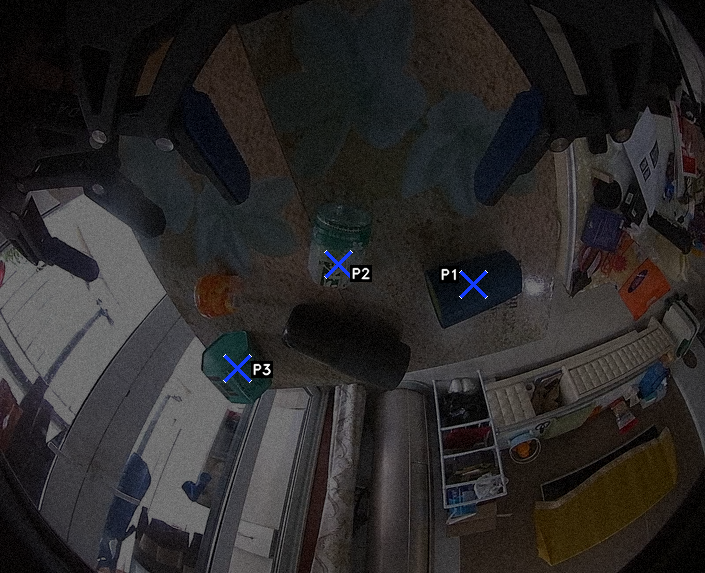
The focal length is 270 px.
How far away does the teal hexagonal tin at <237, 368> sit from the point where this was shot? around 0.383 m
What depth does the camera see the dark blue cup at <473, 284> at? around 0.295 m
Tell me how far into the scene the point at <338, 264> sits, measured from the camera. around 0.291 m
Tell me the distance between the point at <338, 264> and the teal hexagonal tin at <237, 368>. around 0.248 m
